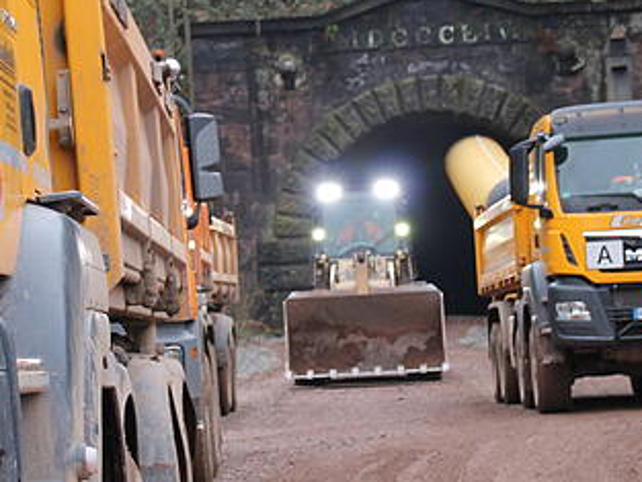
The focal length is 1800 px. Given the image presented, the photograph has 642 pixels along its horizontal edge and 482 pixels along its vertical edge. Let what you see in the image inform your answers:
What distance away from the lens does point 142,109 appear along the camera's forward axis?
7867 millimetres

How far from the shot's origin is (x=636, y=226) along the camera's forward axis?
1883 cm

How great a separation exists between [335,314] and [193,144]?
50.8 feet

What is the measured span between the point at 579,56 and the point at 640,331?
668 inches

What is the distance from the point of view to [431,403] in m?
22.3

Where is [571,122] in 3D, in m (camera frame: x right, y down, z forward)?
(2.65, -1.26, 19.18)

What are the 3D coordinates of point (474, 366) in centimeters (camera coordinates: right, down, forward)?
(258, 210, 3026)

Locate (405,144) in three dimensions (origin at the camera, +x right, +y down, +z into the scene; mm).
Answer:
(1984, -2277, 42691)

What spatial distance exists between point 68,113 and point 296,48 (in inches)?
1166

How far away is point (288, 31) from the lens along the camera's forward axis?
1395 inches

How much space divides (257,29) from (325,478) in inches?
878

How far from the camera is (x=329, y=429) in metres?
18.8

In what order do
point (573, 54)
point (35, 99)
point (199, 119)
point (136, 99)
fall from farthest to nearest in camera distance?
point (573, 54)
point (199, 119)
point (136, 99)
point (35, 99)

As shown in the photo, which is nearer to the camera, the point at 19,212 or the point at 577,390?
the point at 19,212

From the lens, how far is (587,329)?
18613 mm

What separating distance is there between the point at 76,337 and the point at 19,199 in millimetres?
385

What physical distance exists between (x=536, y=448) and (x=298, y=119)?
2054 cm

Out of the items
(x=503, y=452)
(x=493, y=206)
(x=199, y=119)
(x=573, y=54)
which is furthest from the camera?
(x=573, y=54)

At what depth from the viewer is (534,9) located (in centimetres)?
3515

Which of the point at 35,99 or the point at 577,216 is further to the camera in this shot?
the point at 577,216

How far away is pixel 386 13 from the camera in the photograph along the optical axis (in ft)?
115

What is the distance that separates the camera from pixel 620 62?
115 ft

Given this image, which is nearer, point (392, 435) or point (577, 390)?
point (392, 435)
